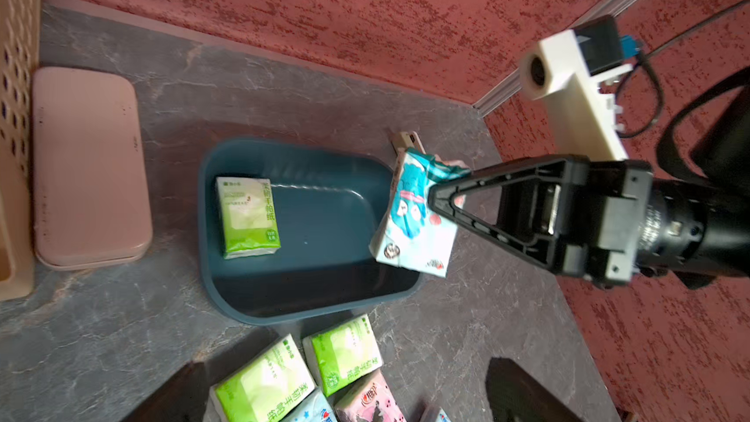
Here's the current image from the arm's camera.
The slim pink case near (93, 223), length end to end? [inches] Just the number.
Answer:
6.5
